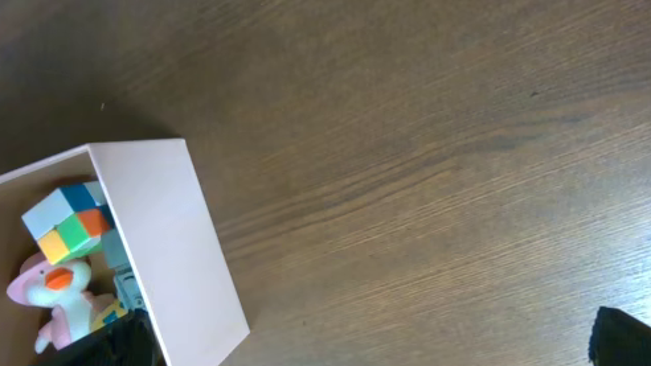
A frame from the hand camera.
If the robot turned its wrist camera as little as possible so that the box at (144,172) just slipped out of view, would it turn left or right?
right
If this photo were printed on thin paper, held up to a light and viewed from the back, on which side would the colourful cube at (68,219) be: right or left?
right
